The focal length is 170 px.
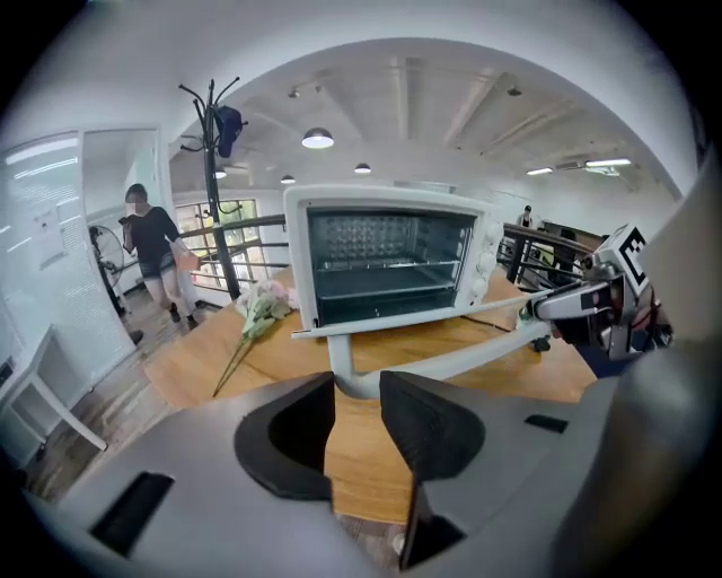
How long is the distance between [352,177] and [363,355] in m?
6.286

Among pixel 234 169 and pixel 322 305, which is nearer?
pixel 322 305

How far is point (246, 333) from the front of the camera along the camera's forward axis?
0.973 feet

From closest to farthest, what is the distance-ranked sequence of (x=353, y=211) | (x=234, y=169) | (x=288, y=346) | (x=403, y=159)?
(x=353, y=211)
(x=288, y=346)
(x=234, y=169)
(x=403, y=159)

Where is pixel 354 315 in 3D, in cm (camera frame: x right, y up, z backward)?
(-0.5, -5.5, -35.1)

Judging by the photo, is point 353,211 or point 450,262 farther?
point 450,262

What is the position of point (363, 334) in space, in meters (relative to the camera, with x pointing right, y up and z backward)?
(0.014, -0.096, -0.348)

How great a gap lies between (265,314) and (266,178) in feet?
19.768

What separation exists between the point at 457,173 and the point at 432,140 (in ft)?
4.611

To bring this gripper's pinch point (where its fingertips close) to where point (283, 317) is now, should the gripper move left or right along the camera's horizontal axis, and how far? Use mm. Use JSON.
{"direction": "left", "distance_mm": 187}

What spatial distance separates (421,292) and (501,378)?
0.820 feet

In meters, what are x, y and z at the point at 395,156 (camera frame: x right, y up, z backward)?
(1.229, 4.256, -4.553)

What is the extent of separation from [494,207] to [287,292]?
20.00 inches

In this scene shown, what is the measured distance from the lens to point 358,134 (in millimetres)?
4084

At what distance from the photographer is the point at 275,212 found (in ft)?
20.457

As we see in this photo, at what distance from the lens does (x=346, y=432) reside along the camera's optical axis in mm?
178

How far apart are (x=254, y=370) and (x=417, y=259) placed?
1.637 feet

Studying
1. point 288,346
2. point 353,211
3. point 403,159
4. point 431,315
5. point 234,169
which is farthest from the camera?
point 403,159

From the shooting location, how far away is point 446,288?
383 millimetres

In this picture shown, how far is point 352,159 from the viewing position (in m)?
4.703

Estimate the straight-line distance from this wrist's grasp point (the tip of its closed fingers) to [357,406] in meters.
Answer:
0.152

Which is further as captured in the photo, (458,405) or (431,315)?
(431,315)

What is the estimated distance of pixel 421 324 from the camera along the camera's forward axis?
1.231 feet

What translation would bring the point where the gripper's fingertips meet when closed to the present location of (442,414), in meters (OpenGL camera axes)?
(0.026, 0.003, 0.056)

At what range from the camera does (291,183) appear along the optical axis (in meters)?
5.258

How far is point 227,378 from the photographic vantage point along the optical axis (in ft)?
0.757

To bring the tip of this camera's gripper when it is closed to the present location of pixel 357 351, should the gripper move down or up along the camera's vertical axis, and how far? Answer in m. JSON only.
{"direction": "down", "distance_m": 0.064}
